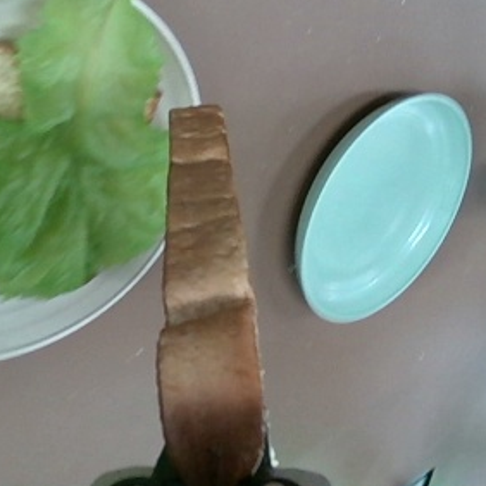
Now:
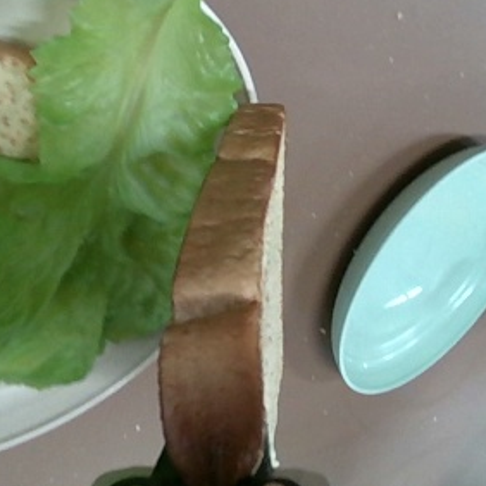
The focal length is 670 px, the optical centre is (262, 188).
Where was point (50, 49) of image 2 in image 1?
[28, 40]
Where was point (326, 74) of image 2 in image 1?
[253, 47]
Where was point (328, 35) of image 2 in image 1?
[249, 15]
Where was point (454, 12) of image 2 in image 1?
out of view
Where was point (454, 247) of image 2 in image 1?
[401, 189]
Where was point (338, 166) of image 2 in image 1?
[278, 122]
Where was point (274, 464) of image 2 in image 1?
on the gripper
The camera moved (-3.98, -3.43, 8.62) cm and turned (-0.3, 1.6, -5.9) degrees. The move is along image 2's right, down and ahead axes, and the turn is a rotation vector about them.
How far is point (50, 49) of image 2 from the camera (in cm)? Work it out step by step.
Same point in image 1: (28, 40)
Lens distortion: small
Without the rotation = (28, 40) rotated by (0.3, -1.6, 5.9) degrees = (23, 10)
Disparity in y = 10 - 49 = -39 px
Pixels from centre = 10 - 188 = -178 px
Depth = (focal length · move down - pixels from centre · move ahead) / disparity = (670 · (-3.43) - (-178) · 8.62) / (-39) = (-2298.1 - (-1534.36)) / (-39) = -763.74 / (-39) = 19.6 cm
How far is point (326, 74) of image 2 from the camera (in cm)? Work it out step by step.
Same point in image 1: (253, 47)
Lens distortion: small
Without the rotation = (253, 47) rotated by (0.3, -1.6, 5.9) degrees = (249, 42)
Disparity in x = 249 - 326 = -77 px
Pixels from centre = 249 - 262 = -13 px
Depth = (focal length · move right - pixels from centre · move ahead) / disparity = (670 · (-3.98) - (-13) · 8.62) / (-77) = (-2666.6 - (-112.06)) / (-77) = -2554.54 / (-77) = 33.2 cm
